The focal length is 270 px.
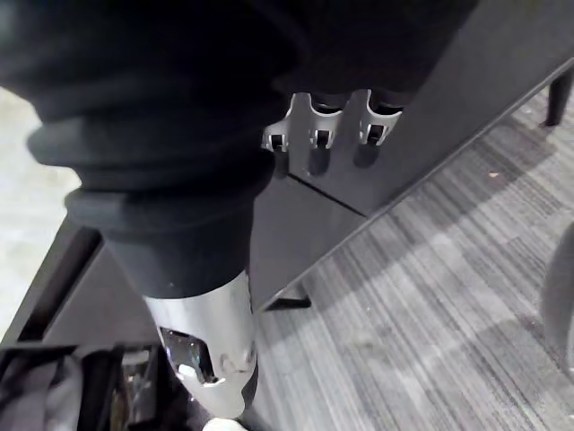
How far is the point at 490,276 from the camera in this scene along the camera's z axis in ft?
1.93

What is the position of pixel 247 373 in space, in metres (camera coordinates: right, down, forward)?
(-0.010, 0.045, 0.082)

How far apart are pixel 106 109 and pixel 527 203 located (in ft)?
2.54

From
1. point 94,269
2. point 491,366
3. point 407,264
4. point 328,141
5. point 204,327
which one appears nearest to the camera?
point 204,327

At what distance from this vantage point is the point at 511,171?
23.95 inches

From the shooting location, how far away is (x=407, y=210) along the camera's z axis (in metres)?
0.73

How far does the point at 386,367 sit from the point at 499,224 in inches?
16.91

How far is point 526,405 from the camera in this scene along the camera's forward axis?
51.0cm

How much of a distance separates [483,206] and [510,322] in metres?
0.25

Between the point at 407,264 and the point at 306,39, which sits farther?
the point at 407,264

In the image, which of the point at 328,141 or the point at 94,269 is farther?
the point at 94,269

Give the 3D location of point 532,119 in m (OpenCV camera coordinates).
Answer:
(0.576, -0.241, 0.607)

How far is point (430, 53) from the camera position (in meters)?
0.06

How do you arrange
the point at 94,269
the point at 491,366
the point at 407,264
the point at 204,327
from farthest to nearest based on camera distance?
the point at 407,264
the point at 491,366
the point at 94,269
the point at 204,327

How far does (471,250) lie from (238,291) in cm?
71.3

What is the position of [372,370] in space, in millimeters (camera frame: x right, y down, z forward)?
(241, 372, 697)

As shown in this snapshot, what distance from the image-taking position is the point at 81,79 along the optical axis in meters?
0.04

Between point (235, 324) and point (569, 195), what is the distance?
2.503 feet

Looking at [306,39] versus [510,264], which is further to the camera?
[510,264]

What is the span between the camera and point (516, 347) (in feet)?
1.77

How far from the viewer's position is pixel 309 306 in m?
0.86

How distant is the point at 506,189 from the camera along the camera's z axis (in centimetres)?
60.7
